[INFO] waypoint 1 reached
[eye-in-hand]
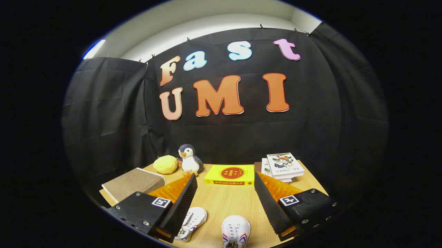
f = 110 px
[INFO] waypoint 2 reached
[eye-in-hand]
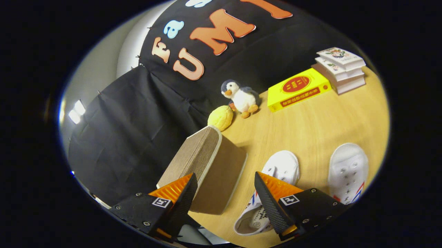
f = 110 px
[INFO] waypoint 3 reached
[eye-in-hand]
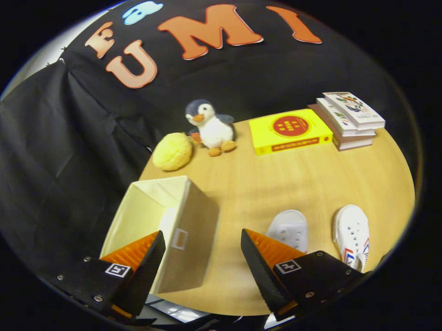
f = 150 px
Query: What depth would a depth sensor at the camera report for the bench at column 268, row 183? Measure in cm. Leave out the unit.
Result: 38.6
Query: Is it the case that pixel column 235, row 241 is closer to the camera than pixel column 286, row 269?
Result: Nope
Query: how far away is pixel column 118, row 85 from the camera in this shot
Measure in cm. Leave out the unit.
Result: 61.9
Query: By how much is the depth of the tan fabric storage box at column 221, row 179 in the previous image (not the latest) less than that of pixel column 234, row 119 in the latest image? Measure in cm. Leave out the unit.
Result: 47.7
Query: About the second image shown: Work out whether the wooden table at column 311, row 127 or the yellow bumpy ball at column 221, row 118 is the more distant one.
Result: yellow bumpy ball
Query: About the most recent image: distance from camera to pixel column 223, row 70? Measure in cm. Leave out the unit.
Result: 52.9
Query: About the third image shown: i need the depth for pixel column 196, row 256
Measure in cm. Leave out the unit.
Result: 24.6
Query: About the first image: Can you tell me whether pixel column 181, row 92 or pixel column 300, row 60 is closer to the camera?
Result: pixel column 300, row 60
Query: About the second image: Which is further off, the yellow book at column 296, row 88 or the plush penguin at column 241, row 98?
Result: plush penguin
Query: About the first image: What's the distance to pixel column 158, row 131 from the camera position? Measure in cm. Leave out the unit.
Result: 103.7
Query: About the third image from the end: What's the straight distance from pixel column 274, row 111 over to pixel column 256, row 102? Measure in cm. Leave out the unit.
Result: 13.6
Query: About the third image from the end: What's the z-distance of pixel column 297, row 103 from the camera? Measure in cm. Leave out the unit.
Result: 64.1
